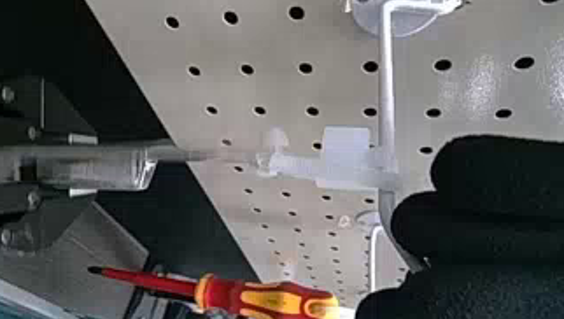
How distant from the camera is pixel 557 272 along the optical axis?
6.5cm

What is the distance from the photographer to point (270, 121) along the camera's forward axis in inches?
8.46

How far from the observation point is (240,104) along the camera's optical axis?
0.208m

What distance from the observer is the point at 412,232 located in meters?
0.081

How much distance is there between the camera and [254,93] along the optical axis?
19.9cm

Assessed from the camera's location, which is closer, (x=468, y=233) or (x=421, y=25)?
(x=468, y=233)

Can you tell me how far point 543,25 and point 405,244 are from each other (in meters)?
0.112

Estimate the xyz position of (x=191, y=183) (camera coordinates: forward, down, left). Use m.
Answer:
(0.395, 0.025, 0.096)

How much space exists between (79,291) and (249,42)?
1.649ft

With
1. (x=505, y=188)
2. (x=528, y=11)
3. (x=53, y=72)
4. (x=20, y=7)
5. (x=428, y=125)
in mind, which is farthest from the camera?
(x=53, y=72)

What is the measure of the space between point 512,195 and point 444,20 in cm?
10.2

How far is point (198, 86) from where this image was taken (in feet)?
0.664

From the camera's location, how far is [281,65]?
0.181m

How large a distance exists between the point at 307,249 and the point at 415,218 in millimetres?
283

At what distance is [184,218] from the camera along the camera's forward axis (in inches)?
19.04

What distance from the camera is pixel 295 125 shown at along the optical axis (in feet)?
0.702

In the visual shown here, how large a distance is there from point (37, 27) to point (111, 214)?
1.127 feet

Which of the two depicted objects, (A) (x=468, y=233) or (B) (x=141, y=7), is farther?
(B) (x=141, y=7)

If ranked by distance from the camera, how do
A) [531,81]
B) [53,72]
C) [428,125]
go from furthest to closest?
[53,72]
[428,125]
[531,81]

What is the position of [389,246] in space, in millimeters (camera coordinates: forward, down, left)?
(313, 70, -86)

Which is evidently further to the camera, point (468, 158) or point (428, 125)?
point (428, 125)

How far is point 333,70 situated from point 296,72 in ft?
0.057

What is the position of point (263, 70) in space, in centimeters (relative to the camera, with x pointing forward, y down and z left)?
(18.5, -4.3, 0.9)
